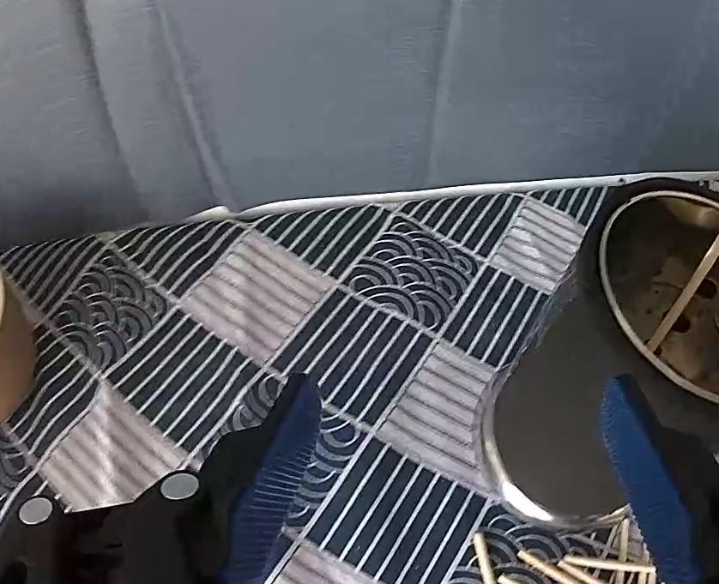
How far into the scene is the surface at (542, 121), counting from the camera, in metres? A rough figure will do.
0.34 metres, roughly.
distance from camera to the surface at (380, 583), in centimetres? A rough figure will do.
Looks like 24 centimetres.
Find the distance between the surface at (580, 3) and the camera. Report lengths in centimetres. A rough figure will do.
Estimated at 26 centimetres.
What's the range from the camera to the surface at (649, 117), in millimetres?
Approximately 346 millimetres.
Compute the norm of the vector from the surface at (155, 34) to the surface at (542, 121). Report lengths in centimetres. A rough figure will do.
About 26 centimetres apart.
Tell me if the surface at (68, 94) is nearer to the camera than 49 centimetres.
Yes.
